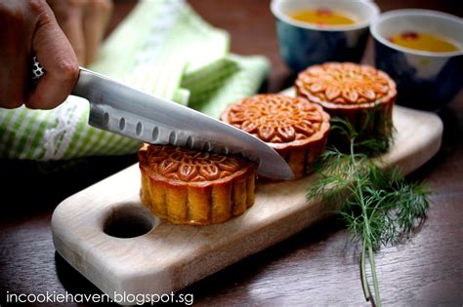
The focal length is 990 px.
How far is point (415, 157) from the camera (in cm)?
75.9
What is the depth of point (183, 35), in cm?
94.1
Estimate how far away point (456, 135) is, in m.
0.820
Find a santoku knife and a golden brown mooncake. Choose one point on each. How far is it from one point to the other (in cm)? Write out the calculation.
Santoku knife: at (169, 122), depth ≈ 64.9 cm
Golden brown mooncake: at (194, 184), depth ≈ 64.6 cm
Difference across the image ≈ 4.4 cm
Depth difference = 64.9 - 64.6 = 0.3 cm
Distance = √(difference across the image² + depth difference²) = √(4.4² + 0.3²) = 4.4 cm
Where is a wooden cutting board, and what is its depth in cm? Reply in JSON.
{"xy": [204, 244], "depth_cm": 64.7}
